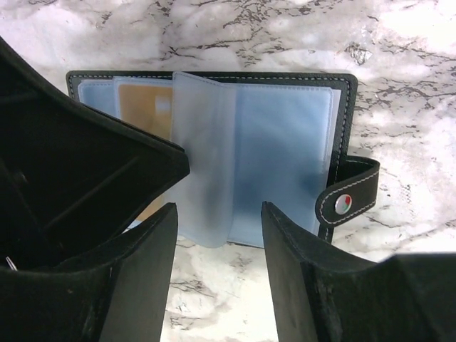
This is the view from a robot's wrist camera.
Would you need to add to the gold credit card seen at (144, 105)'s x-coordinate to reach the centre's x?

yes

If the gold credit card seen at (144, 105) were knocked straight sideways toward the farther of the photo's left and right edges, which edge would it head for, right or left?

right

